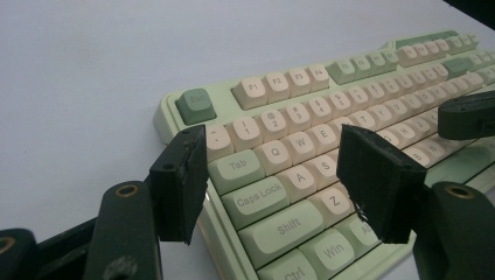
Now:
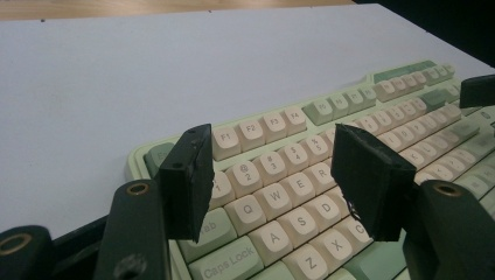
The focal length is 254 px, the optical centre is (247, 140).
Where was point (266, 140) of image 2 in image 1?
[291, 94]
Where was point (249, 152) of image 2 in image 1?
[274, 104]
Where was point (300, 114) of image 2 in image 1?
[324, 72]
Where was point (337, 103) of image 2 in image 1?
[360, 64]
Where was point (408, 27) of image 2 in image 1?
[430, 0]
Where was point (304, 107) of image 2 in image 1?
[327, 66]
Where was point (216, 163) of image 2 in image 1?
[243, 112]
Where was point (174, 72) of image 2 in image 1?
[196, 33]
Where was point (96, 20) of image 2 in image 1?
out of view
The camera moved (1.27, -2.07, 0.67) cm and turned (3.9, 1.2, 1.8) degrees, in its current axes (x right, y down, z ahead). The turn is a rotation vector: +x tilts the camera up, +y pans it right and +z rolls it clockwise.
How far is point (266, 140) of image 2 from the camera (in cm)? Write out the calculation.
Same point in image 1: (291, 94)
Lens distortion: small
With the camera's turn undone = (291, 94) rotated by (-3.9, -1.2, -1.8) degrees = (284, 111)
Parallax in y = 111 - 140 = -29 px
Pixels from centre = 111 - 140 = -29 px
Depth = (focal length * move down - pixels from centre * move ahead) / parallax = (254 * (-2.07) - (-29) * 0.67) / (-29) = (-525.78 - (-19.43)) / (-29) = -506.35 / (-29) = 17.5 cm
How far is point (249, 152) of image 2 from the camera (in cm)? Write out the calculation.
Same point in image 1: (274, 104)
Lens distortion: small
With the camera's turn undone = (274, 104) rotated by (-3.9, -1.2, -1.8) degrees = (268, 121)
Parallax in y = 121 - 152 = -31 px
Pixels from centre = 121 - 140 = -19 px
Depth = (focal length * move down - pixels from centre * move ahead) / parallax = (254 * (-2.07) - (-19) * 0.67) / (-31) = (-525.78 - (-12.73)) / (-31) = -513.05 / (-31) = 16.5 cm
